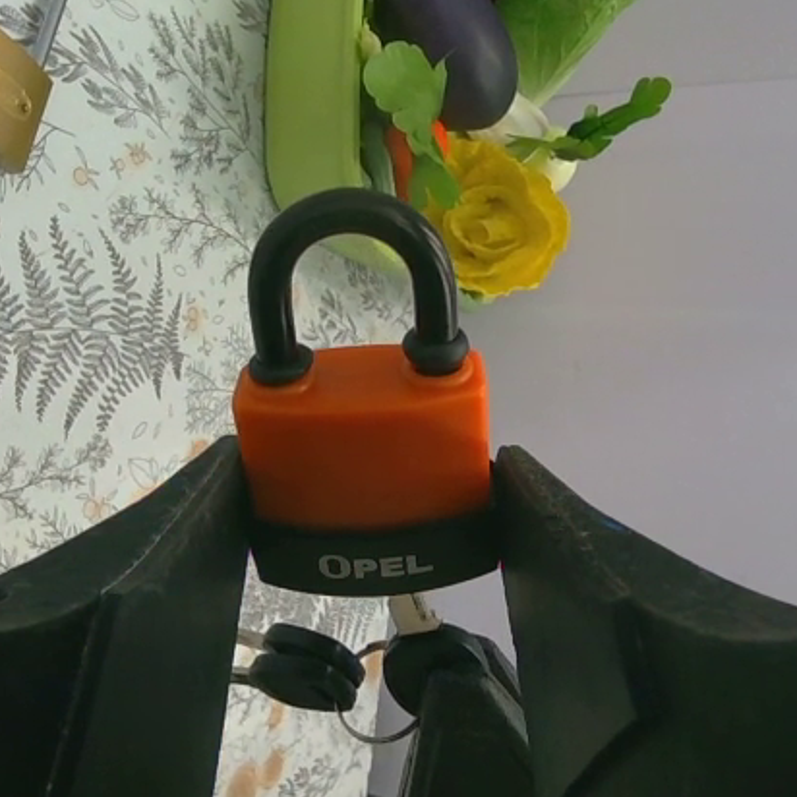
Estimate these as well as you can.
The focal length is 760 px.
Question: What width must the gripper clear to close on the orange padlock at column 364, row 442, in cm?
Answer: 4.2 cm

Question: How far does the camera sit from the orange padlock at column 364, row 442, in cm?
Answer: 12.5 cm

